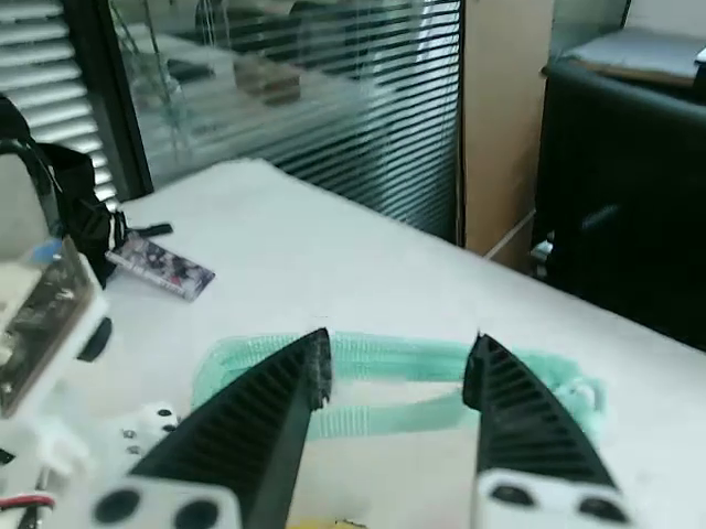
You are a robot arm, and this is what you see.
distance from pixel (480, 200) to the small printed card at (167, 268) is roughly 0.85 m
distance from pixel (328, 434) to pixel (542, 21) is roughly 1.16 m
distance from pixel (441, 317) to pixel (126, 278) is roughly 0.34 m
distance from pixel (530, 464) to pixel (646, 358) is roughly 0.43 m
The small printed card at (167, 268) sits 0.52 m from the camera.
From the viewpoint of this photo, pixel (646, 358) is 0.44 m away.
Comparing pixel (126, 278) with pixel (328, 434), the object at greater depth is pixel (126, 278).
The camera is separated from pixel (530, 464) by 0.08 m.
